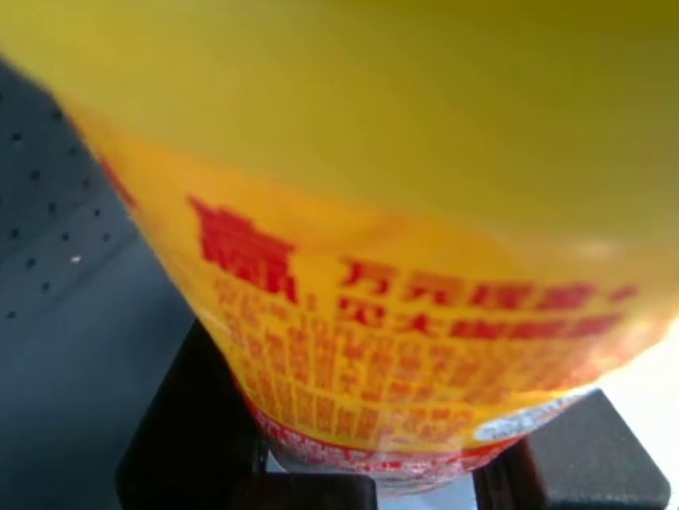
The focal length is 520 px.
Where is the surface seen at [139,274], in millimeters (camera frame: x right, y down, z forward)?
(-132, 13, 339)

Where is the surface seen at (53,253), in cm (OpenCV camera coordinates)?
(-16.1, -0.1, 28.5)

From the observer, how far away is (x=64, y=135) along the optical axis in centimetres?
26.0

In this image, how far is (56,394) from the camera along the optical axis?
0.280 meters

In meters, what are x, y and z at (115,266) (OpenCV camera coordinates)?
(-0.145, 0.007, 0.332)

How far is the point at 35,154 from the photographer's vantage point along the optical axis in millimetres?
249

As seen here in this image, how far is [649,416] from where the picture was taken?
42.9cm

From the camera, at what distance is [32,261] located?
277 mm

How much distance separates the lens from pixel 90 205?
294 millimetres

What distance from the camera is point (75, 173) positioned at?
27.5cm

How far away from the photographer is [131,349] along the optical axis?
305 mm

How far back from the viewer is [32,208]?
0.261m
